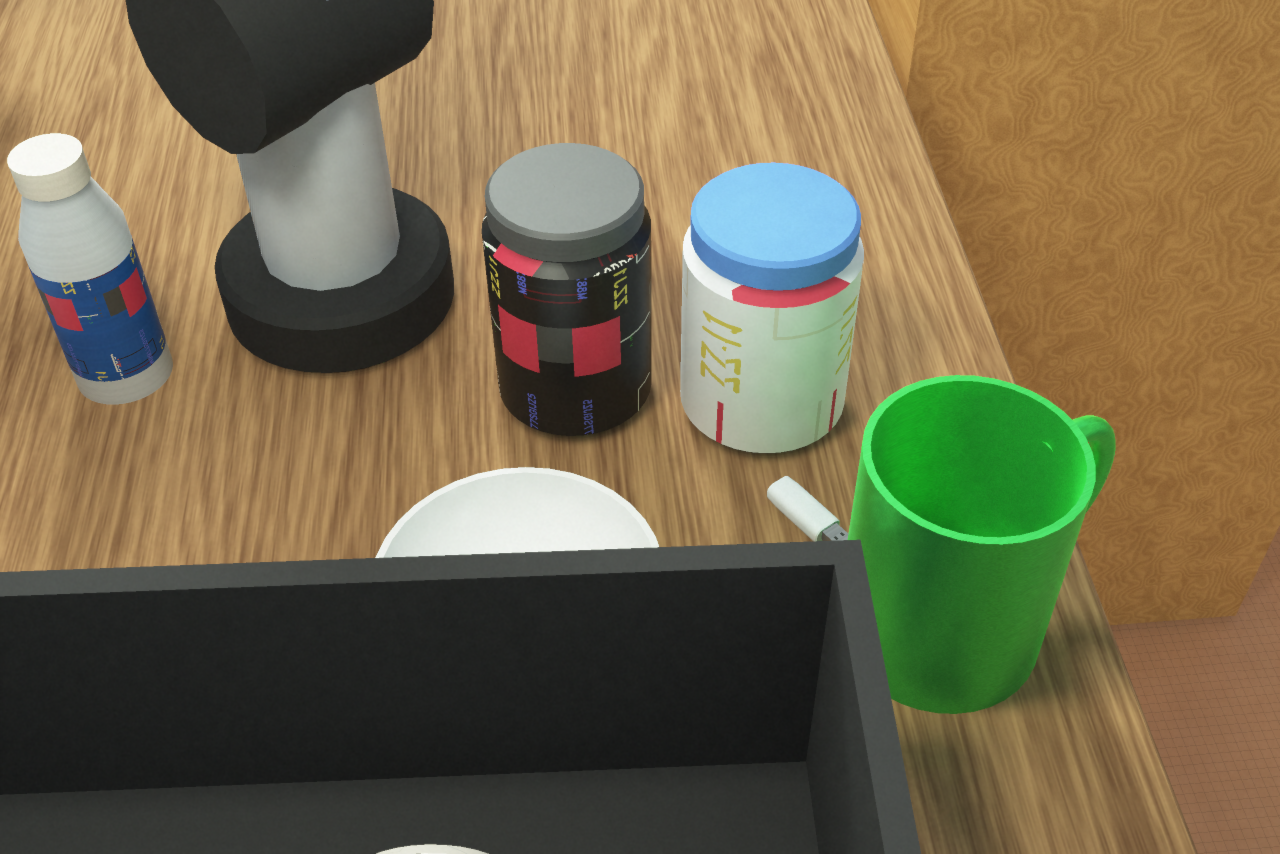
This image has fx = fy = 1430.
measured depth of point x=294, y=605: 45.0 centimeters
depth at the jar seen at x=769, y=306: 57.4 centimeters
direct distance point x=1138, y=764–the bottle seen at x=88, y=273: 47.1 centimeters
